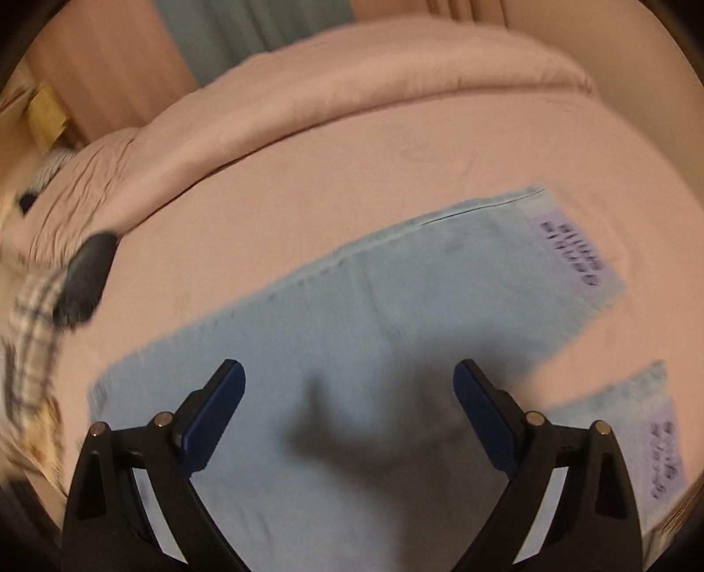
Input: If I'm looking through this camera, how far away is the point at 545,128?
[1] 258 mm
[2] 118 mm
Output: [1] 258 mm
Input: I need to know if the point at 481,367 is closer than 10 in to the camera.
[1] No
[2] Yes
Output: [2] Yes
